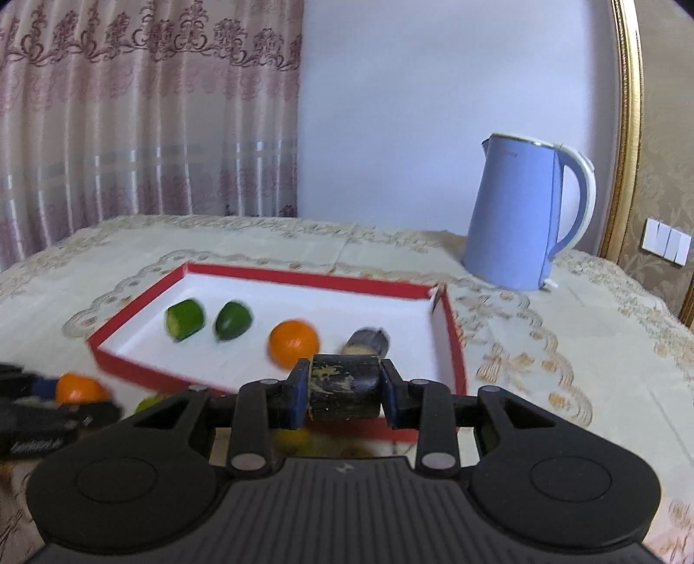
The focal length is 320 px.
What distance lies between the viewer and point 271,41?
1.013 meters

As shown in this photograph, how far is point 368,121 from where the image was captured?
111.0cm

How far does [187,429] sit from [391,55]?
4.163ft

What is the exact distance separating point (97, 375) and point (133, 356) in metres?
0.044

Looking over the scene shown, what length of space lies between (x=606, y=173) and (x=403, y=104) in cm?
73.4

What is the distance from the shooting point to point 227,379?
0.252 meters

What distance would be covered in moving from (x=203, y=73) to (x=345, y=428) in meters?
1.157

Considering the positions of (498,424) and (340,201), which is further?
(340,201)

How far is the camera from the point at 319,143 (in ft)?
4.121

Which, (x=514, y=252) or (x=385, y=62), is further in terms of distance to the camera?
(x=385, y=62)

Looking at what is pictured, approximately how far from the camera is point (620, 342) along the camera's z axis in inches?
12.39

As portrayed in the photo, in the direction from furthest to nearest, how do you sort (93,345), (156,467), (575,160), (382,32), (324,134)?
1. (324,134)
2. (382,32)
3. (575,160)
4. (93,345)
5. (156,467)

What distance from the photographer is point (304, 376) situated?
0.115 metres

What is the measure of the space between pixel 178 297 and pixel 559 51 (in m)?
1.172

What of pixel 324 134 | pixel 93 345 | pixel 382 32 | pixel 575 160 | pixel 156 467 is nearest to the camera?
pixel 156 467

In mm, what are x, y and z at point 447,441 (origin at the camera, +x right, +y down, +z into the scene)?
(22, 33, 62)

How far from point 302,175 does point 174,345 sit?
121.0 cm

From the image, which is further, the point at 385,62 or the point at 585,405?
the point at 385,62

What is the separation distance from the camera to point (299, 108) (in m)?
1.239

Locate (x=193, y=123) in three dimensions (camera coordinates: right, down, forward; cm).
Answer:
(-51.1, -56.0, 91.5)

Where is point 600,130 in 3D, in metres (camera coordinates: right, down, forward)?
(0.768, -0.472, 0.652)

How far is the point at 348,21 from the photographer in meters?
0.970

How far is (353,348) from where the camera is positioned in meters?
0.254
